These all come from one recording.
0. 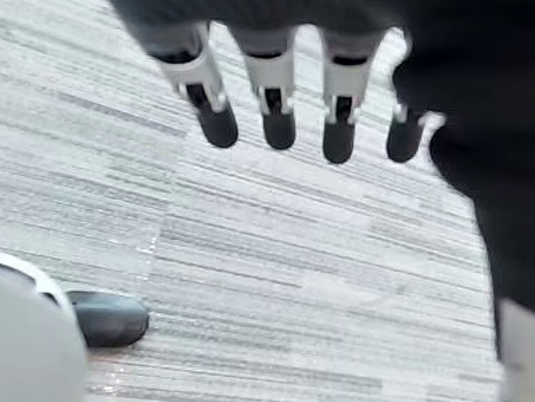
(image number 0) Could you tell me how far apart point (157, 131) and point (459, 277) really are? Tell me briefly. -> Straight-line distance, point (157, 131) to point (459, 277): 52.8 cm.
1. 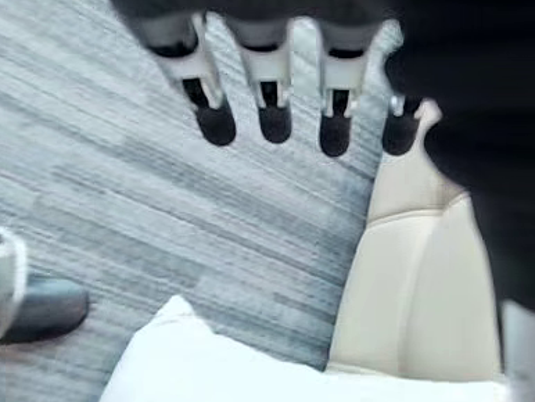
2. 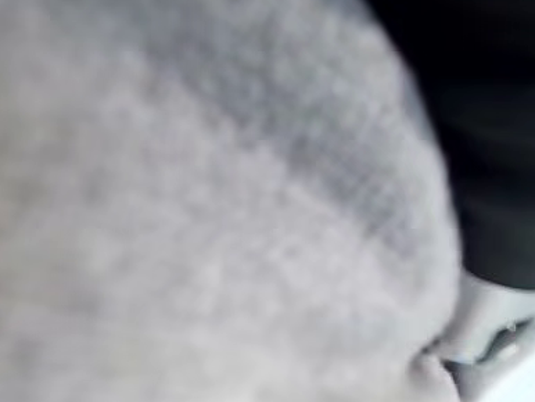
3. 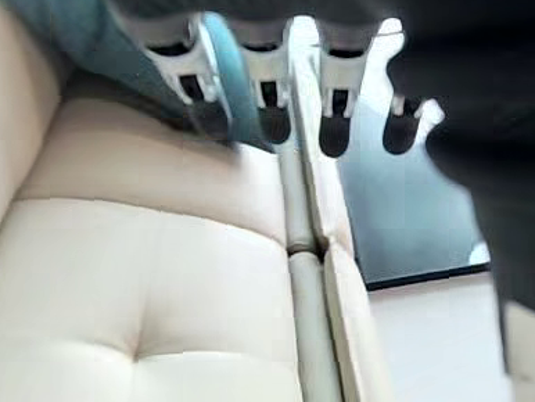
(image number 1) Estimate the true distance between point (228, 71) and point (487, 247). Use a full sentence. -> The distance of point (228, 71) from point (487, 247) is about 56.3 cm.
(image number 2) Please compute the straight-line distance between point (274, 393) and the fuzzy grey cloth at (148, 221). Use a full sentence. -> The fuzzy grey cloth at (148, 221) lies at a distance from point (274, 393) of about 2.6 cm.
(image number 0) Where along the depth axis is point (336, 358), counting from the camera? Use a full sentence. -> Point (336, 358) sits 59.6 cm from the camera.
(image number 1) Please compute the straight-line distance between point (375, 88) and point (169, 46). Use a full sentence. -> Taking depth into account, point (375, 88) and point (169, 46) are 58.7 cm apart.
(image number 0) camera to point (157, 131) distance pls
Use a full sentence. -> Relative to the camera, point (157, 131) sits at a depth of 59.7 cm.
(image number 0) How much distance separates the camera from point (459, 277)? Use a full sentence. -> Looking through the camera, point (459, 277) is about 67.3 cm away.
